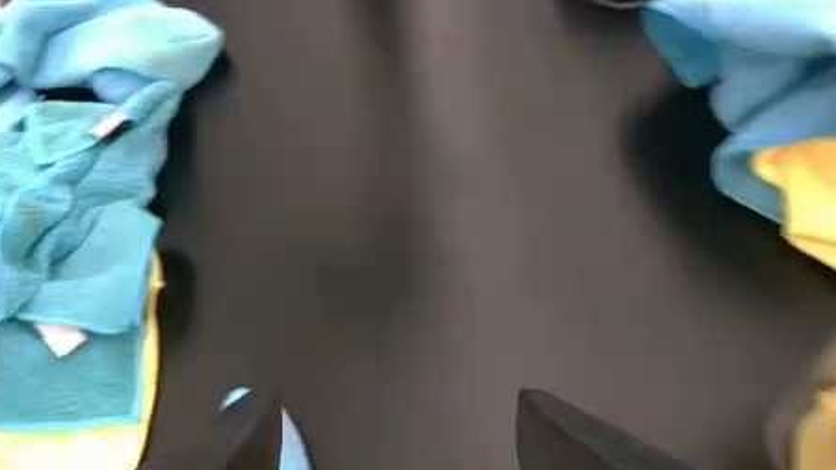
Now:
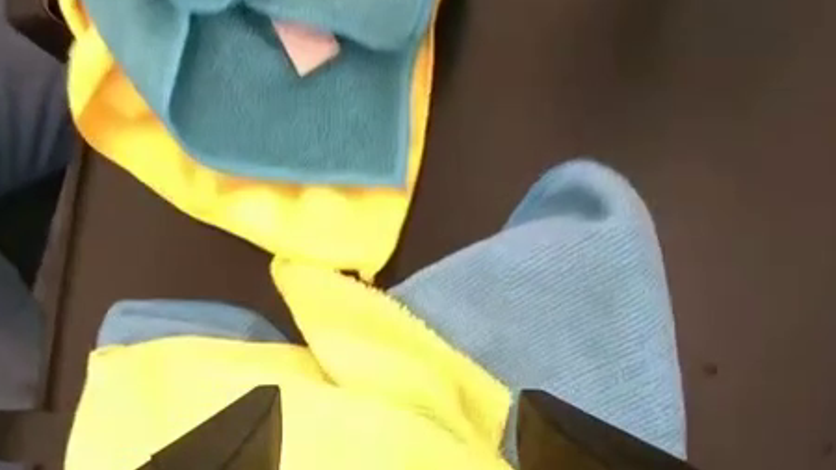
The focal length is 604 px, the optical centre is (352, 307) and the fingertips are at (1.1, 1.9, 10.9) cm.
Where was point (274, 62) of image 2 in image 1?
[39, 351]
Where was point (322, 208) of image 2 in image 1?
[81, 447]
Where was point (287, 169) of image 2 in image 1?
[53, 423]
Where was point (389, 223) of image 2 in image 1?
[131, 452]
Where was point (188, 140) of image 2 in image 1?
out of view
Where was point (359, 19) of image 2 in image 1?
[94, 317]
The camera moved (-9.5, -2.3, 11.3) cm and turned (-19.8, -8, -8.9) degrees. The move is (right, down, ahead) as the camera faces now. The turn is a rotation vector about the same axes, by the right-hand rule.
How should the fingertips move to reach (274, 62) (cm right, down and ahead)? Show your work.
Match in image 1: (39, 351)
Lens distortion: small
Without the rotation = (39, 351) rotated by (19.8, 8, 8.9) degrees = (141, 99)
Shift in x = 141 − 274 = -133 px
Pixels from centre = 141 − 352 = -211 px
Depth = (focal length × move right − pixels from centre × move ahead) ÷ shift = (604 × (-9.5) − (-211) × 11.3) ÷ (-133) = (-5738 − (-2384.3)) ÷ (-133) = -3353.7 ÷ (-133) = 25.2 cm
Right of the camera = (x − centre x) × depth ÷ focal length = (274 − 352) × 25.2 ÷ 604 = -3.3 cm
Down from the camera = (y − centre y) × depth ÷ focal length = (62 − 307) × 25.2 ÷ 604 = -10.2 cm
From the fingertips = (right, down, depth) − fingertips = (-3.3, -10.2, 25.2) − (1.1, 1.9, 10.9) = (-4.4, -12.1, 14.3) cm
Is that point where the fingertips would close? no
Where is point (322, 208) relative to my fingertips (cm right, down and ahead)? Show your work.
Match in image 1: (81, 447)
Lens distortion: small
Without the rotation = (81, 447) rotated by (19.8, 8, 8.9) degrees = (178, 200)
Shift in x = 178 − 322 = -144 px
Pixels from centre = 178 − 352 = -174 px
Depth = (focal length × move right − pixels from centre × move ahead) ÷ shift = (604 × (-9.5) − (-174) × 11.3) ÷ (-144) = (-5738 − (-1966.2)) ÷ (-144) = -3771.8 ÷ (-144) = 26.2 cm
Right of the camera = (x − centre x) × depth ÷ focal length = (322 − 352) × 26.2 ÷ 604 = -1.3 cm
Down from the camera = (y − centre y) × depth ÷ focal length = (208 − 307) × 26.2 ÷ 604 = -4.3 cm
From the fingertips = (right, down, depth) − fingertips = (-1.3, -4.3, 26.2) − (1.1, 1.9, 10.9) = (-2.4, -6.2, 15.3) cm
Is that point where the fingertips would close? no
